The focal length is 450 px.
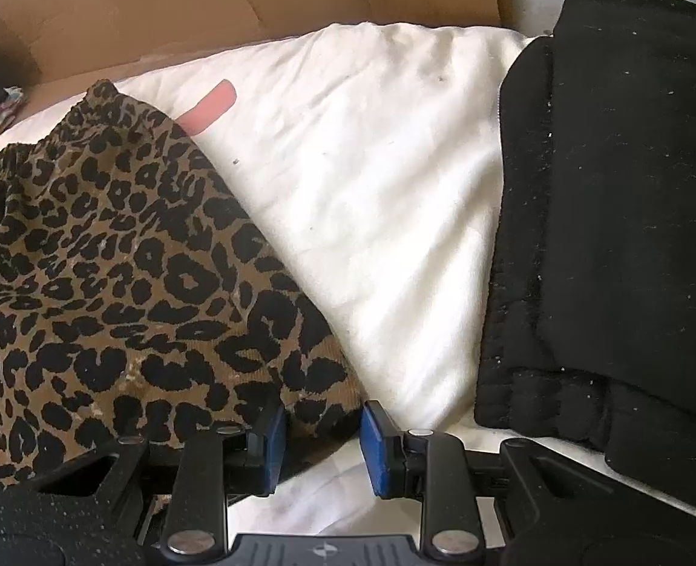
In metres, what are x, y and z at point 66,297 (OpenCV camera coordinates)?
(-0.171, 0.008, 0.233)

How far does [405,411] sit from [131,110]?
31.4 centimetres

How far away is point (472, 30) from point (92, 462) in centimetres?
35.0

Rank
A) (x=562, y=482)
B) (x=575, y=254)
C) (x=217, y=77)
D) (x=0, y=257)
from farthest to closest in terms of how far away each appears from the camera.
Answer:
(x=217, y=77) > (x=0, y=257) > (x=575, y=254) > (x=562, y=482)

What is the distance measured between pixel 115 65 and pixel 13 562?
2.188 feet

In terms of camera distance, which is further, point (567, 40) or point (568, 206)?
point (567, 40)

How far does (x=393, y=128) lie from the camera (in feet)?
0.824

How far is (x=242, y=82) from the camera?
33.3cm

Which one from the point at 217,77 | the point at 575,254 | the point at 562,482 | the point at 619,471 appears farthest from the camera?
the point at 217,77

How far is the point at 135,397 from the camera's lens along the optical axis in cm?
17.5

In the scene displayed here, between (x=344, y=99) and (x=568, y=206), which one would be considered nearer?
(x=568, y=206)

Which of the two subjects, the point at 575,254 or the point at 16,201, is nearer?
the point at 575,254

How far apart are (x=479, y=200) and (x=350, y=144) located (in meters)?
0.088

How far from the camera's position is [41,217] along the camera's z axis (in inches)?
11.31

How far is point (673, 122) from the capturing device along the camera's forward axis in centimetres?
16.6

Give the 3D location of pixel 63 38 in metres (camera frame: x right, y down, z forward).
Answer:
(-0.427, -0.381, 0.504)

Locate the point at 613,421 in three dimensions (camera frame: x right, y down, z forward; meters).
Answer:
(0.095, 0.048, 0.132)

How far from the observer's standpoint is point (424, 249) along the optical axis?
0.202 metres

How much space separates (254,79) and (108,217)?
0.524 ft

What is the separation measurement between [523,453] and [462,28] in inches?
12.68

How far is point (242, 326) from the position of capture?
0.635ft

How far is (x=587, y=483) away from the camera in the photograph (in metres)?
0.070

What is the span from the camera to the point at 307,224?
9.12 inches
